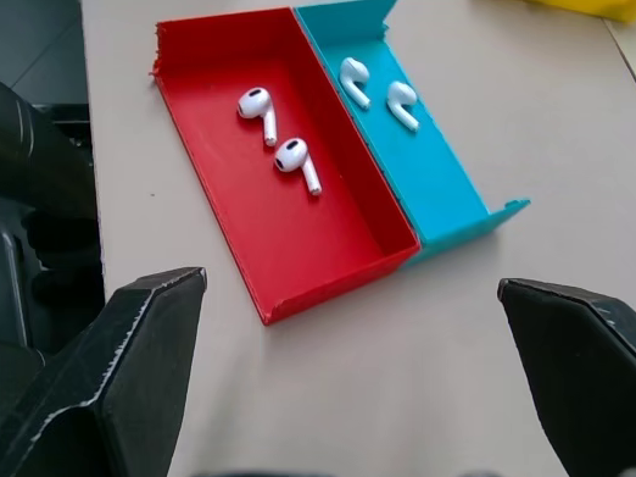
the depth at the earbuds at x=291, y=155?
242 millimeters

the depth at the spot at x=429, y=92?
307 millimeters

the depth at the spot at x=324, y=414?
204 millimeters

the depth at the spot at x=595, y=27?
396 millimeters

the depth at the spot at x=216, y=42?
249 millimeters

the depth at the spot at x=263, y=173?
247 millimeters

